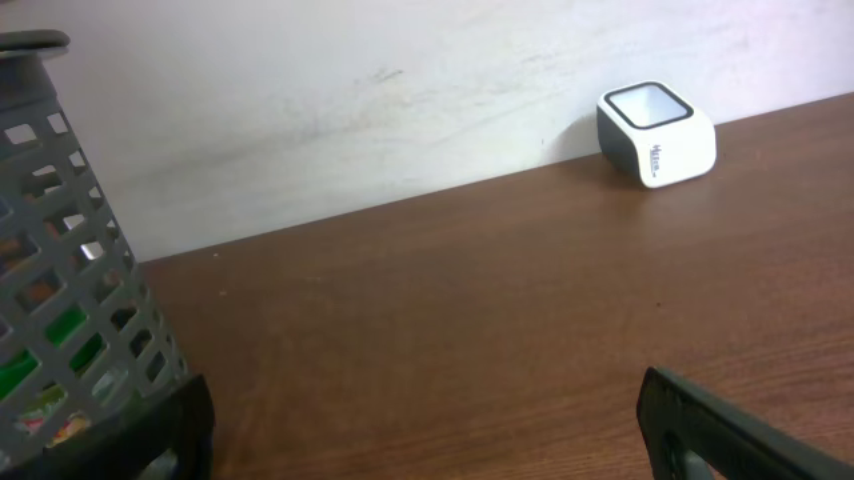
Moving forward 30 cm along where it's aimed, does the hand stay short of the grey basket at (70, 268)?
No
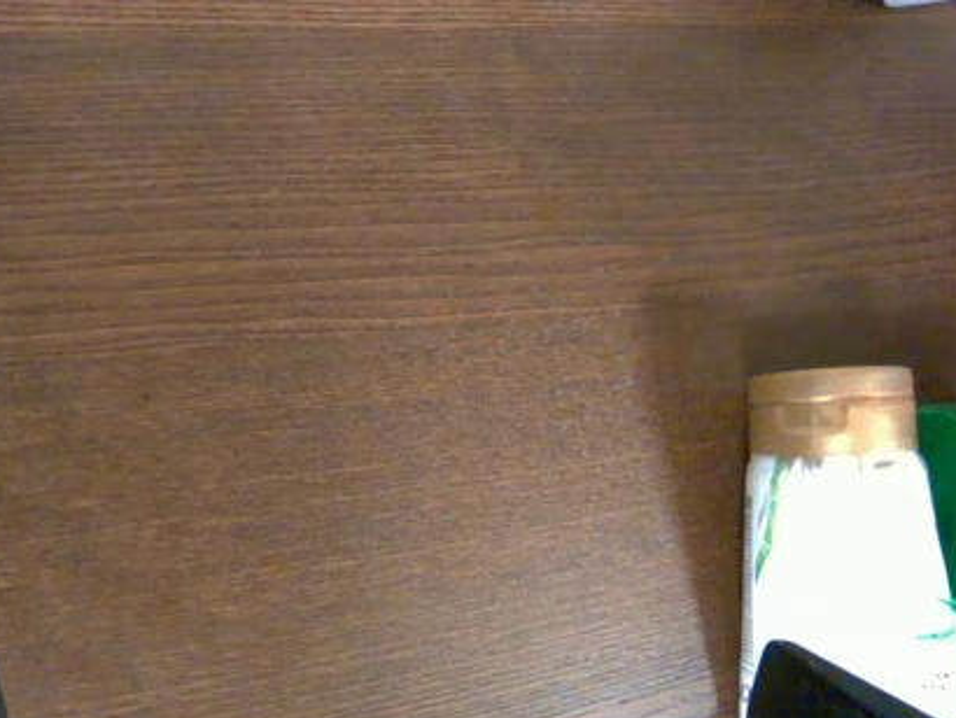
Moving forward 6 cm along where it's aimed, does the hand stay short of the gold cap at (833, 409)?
Yes
